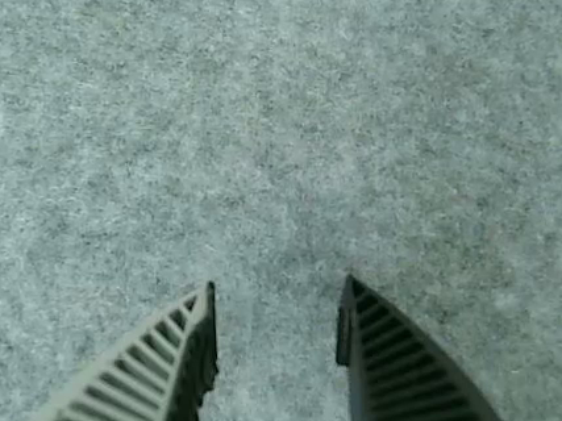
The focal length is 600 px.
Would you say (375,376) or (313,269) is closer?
(375,376)

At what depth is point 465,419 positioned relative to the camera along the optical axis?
90mm

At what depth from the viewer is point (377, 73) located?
204 millimetres

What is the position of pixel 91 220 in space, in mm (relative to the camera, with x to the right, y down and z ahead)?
(-58, 3, 184)

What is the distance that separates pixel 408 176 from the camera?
20.0 centimetres

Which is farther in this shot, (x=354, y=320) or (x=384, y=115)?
(x=384, y=115)

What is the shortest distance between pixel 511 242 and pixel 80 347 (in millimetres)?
144

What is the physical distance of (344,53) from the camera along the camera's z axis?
0.669 ft

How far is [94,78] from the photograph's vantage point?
0.192m

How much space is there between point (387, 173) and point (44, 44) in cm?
11.9

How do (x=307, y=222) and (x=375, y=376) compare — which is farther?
(x=307, y=222)

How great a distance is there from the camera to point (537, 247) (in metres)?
0.208

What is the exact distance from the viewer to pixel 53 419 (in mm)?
89

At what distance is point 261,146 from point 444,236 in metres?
0.068

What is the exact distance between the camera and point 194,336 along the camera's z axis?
0.113 metres

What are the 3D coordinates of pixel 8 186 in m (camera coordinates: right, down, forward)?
(-0.083, -0.007, 0.182)

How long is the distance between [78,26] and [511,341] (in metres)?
0.178

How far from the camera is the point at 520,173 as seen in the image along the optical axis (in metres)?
0.206

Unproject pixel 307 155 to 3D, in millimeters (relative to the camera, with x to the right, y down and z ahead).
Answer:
(9, -18, 196)

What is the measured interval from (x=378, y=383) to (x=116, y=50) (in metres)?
0.142

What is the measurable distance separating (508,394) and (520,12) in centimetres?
13.2
